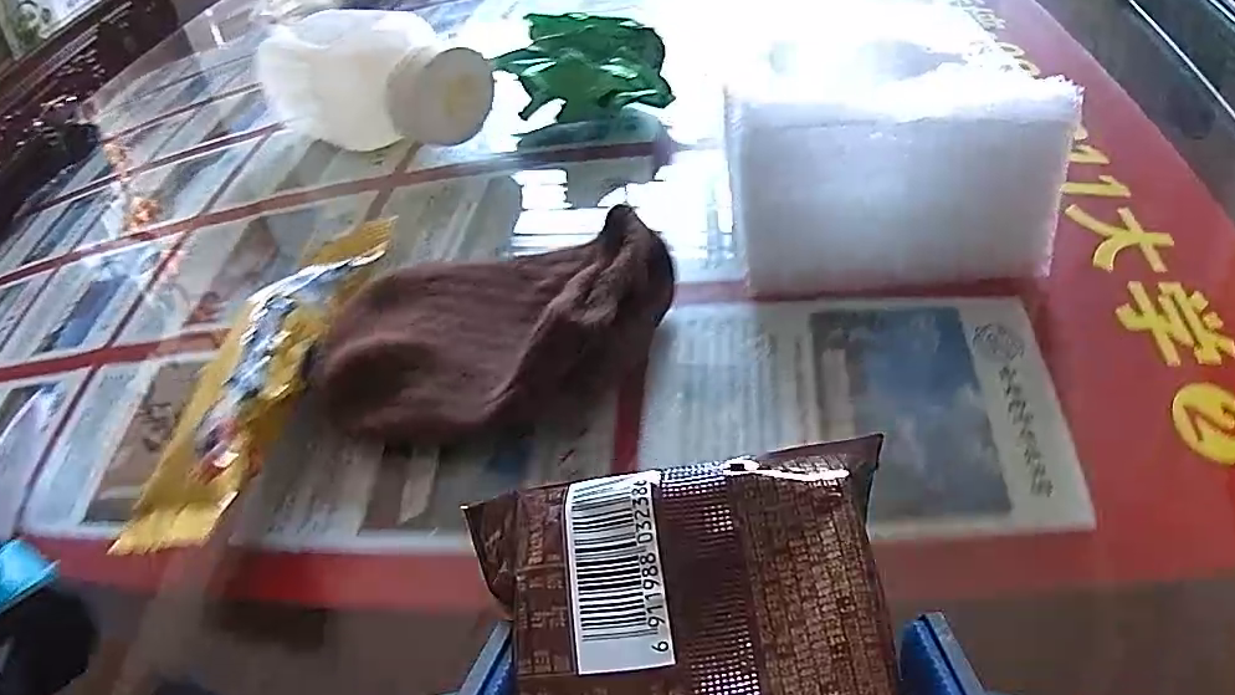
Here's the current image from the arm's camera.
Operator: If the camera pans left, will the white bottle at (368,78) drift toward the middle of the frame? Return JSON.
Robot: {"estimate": "yes"}
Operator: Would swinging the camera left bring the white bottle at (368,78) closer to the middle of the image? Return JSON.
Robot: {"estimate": "yes"}
